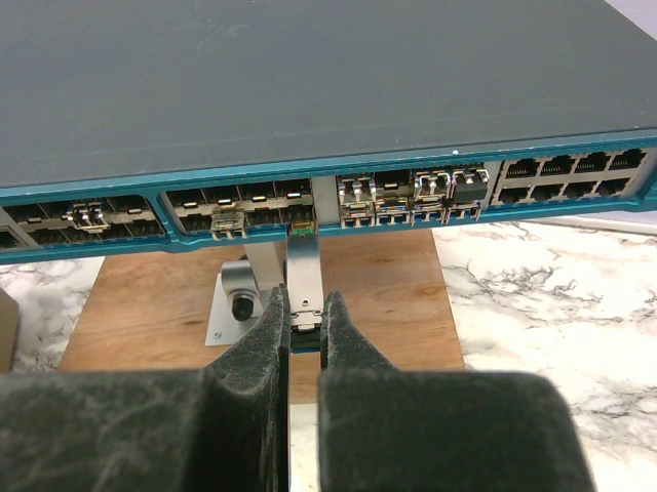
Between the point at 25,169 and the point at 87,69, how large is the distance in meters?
0.083

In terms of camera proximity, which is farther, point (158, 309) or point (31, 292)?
point (31, 292)

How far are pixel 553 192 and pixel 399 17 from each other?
0.129 metres

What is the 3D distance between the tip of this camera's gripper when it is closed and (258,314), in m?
0.307

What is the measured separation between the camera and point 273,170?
15.0 cm

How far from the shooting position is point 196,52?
214 millimetres

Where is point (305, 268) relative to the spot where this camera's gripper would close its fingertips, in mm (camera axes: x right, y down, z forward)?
(-4, -12, 2)

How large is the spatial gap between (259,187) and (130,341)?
0.377 meters

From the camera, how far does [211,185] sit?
0.503ft

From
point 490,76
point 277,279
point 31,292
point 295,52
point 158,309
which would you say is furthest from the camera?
point 31,292

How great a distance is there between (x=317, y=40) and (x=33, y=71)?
15.5cm

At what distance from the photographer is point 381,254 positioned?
1.623ft

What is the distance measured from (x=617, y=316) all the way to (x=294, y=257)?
42.1cm

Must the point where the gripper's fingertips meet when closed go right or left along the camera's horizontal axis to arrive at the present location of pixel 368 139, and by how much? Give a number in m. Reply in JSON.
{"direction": "right", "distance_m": 0.020}

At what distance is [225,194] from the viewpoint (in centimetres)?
16.5

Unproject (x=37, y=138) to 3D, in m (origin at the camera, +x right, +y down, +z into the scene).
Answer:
(-0.128, -0.048, 0.173)

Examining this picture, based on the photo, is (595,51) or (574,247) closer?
(595,51)

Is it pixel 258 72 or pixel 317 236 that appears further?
pixel 258 72

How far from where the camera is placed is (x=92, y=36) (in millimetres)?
238

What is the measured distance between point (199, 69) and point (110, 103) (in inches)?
1.81

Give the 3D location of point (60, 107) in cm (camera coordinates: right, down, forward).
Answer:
(-12.9, -6.8, 18.9)

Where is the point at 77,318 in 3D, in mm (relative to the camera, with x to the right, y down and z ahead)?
(-318, 87, 498)

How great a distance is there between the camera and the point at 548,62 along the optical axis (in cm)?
18.5

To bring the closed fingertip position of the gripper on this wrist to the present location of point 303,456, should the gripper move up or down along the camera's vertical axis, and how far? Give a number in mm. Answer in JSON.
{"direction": "down", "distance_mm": 172}

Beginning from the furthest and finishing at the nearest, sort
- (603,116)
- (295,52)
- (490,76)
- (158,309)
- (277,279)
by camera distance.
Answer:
(158,309)
(277,279)
(295,52)
(490,76)
(603,116)

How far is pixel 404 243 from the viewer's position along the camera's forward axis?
50.1 cm

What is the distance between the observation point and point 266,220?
0.579 feet
